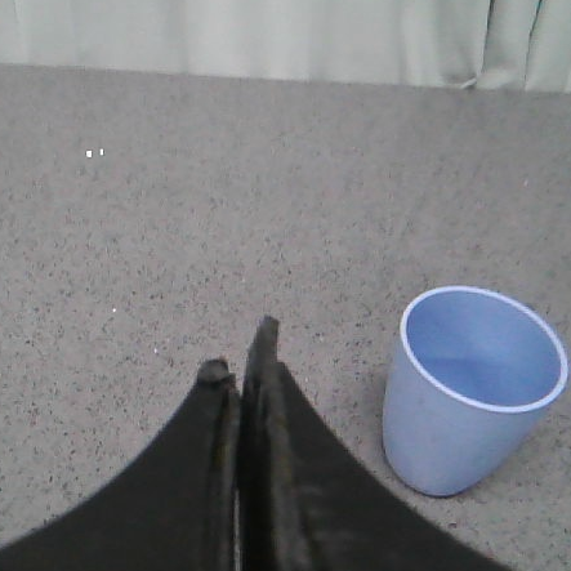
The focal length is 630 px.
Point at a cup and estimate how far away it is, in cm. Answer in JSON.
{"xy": [480, 362], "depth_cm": 36.0}
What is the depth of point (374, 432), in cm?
38.9
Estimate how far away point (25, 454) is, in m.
0.364
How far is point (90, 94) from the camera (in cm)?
68.0
